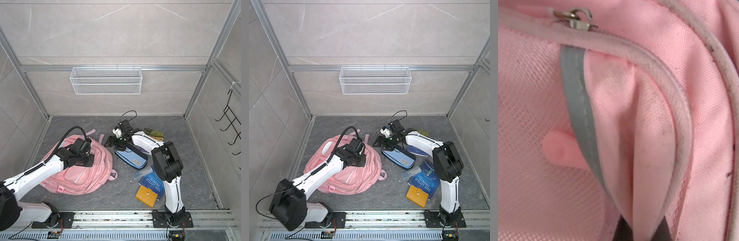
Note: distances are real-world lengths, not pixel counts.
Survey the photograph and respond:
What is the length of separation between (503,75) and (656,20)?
0.069m

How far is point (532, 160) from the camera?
0.325ft

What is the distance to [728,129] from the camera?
0.099 metres

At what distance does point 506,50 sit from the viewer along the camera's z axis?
84 millimetres

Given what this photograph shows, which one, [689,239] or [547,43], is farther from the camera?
[689,239]

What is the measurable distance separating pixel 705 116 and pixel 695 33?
38 mm

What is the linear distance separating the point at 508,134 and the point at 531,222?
41 mm

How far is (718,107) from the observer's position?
97 mm

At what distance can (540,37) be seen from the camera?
7.8 cm

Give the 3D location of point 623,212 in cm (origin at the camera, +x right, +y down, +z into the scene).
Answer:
(0.3, 3.3, 8.4)

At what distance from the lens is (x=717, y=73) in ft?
0.316

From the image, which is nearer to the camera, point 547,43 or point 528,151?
point 547,43

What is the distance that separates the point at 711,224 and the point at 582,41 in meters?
0.098

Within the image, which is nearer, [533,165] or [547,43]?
[547,43]

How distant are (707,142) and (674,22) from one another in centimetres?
5.6

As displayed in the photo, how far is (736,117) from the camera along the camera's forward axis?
98 mm

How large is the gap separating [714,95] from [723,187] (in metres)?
0.043

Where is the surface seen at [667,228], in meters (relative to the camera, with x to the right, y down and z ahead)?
(0.018, 0.035, 0.075)

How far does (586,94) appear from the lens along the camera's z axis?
7.3cm

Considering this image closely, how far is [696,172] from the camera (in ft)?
0.324

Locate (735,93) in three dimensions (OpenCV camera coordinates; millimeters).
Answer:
(58, -12, 96)
